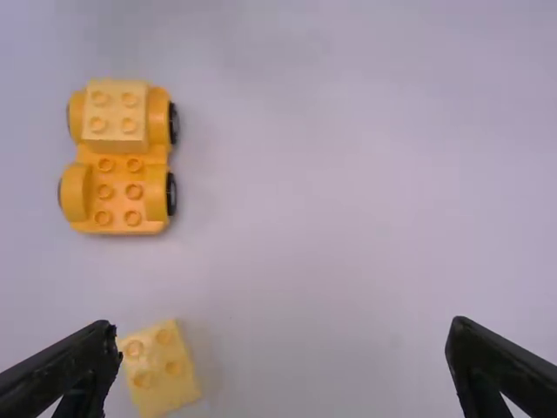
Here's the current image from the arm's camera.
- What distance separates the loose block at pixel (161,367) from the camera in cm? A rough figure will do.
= 18
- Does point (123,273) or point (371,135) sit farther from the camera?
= point (371,135)
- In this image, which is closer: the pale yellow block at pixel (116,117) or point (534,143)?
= pale yellow block at pixel (116,117)
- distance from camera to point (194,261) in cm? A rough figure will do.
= 21
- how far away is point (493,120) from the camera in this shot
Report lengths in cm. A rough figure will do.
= 28
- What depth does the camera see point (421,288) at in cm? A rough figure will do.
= 23
